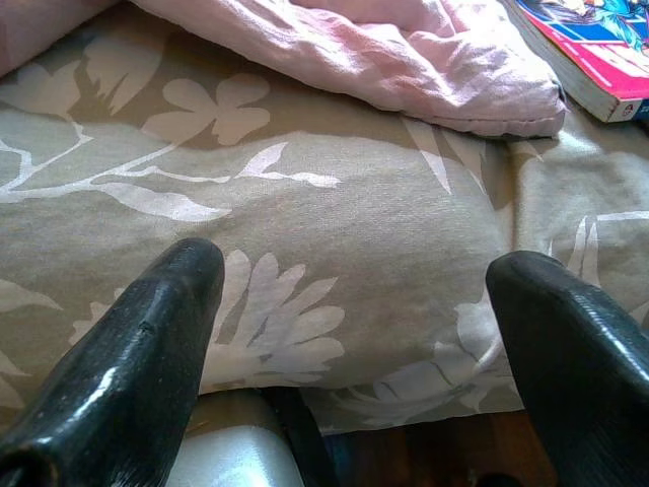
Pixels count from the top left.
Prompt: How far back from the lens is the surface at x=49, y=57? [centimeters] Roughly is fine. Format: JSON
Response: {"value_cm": 16}

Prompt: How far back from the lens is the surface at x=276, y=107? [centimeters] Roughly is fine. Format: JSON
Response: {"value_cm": 18}

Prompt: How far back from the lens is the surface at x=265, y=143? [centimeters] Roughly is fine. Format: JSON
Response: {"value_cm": 17}

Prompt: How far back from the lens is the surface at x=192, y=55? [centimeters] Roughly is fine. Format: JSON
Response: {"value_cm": 19}

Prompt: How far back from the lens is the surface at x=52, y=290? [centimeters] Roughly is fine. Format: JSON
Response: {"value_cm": 14}

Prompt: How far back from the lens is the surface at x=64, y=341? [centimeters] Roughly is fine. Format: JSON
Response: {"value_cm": 15}

